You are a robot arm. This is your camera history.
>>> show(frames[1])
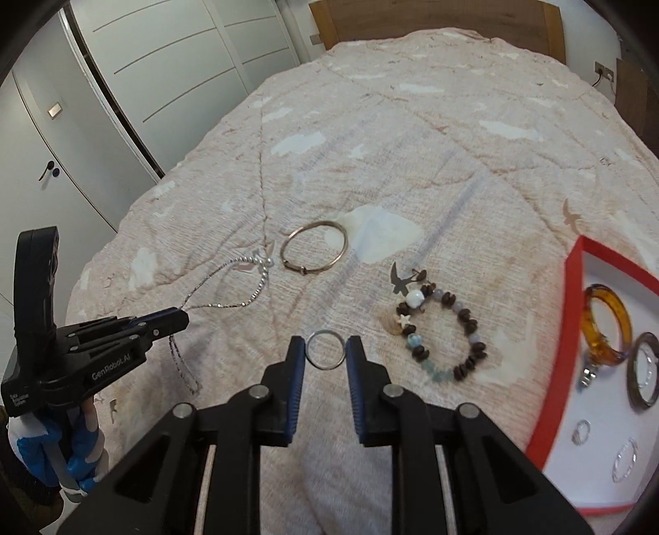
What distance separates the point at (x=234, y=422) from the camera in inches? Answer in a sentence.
From the look of it, the point at (x=234, y=422) is 2.4 inches from the camera.

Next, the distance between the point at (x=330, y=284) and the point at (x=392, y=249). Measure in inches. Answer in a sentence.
In the real scene, the point at (x=330, y=284) and the point at (x=392, y=249) are separated by 2.4 inches, point to point.

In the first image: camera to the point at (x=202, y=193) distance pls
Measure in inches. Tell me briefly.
The point at (x=202, y=193) sits 15.1 inches from the camera.

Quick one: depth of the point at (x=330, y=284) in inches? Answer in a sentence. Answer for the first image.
From the look of it, the point at (x=330, y=284) is 8.3 inches from the camera.

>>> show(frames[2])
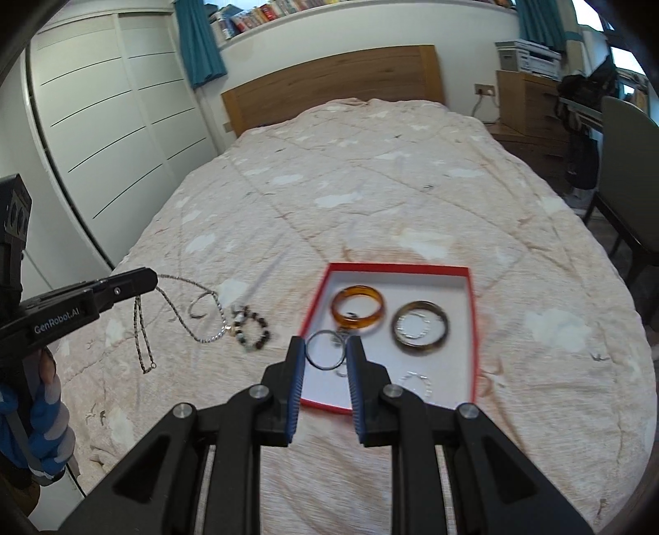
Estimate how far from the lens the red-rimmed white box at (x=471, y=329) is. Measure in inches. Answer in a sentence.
The z-distance from the camera to the red-rimmed white box at (x=471, y=329) is 10.2 inches.

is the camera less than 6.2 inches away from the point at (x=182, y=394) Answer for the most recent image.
No

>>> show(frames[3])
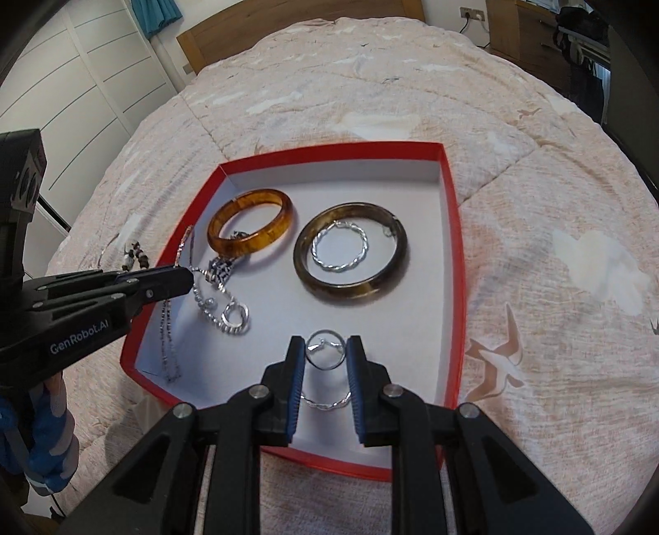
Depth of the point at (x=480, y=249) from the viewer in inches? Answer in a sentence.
From where the picture was taken, the point at (x=480, y=249) is about 5.3 inches away.

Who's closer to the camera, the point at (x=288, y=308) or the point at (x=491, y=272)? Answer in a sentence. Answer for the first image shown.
Of the two, the point at (x=288, y=308) and the point at (x=491, y=272), the one nearest the camera is the point at (x=491, y=272).

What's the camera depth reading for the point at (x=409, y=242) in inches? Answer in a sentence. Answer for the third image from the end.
From the lens, the point at (x=409, y=242) is about 8.2 inches away.

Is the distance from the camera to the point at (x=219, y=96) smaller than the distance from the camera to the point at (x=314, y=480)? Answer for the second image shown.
No

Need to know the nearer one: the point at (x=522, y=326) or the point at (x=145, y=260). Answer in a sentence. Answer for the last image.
Weighing the point at (x=522, y=326) against the point at (x=145, y=260) for camera distance, the nearer is the point at (x=522, y=326).

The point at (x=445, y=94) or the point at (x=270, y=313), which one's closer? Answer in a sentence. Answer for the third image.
For the point at (x=270, y=313) versus the point at (x=445, y=94), closer to the camera is the point at (x=270, y=313).

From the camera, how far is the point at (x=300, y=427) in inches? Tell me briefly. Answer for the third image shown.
The point at (x=300, y=427) sits 4.8 inches from the camera.

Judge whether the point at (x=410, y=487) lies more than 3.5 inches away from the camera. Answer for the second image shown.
No

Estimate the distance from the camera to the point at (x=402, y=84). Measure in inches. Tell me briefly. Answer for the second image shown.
The depth of the point at (x=402, y=84) is 48.6 inches.

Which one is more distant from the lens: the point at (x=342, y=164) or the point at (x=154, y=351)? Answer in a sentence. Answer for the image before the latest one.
Comparing how far the point at (x=342, y=164) and the point at (x=154, y=351) are from the camera, the farther is the point at (x=342, y=164).

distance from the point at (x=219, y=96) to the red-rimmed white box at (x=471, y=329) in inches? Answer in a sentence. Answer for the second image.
The real-world distance between the point at (x=219, y=96) and the red-rimmed white box at (x=471, y=329) is approximately 86.2 inches.

